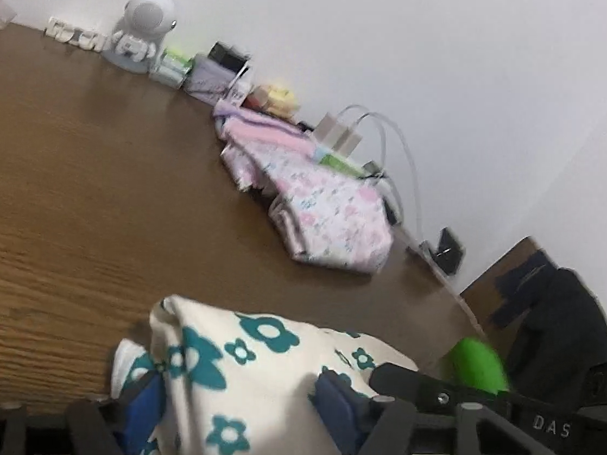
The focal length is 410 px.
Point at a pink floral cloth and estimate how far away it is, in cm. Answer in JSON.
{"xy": [330, 218], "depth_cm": 40.8}
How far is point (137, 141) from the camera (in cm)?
37.0
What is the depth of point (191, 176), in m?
0.38
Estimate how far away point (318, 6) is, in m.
0.59
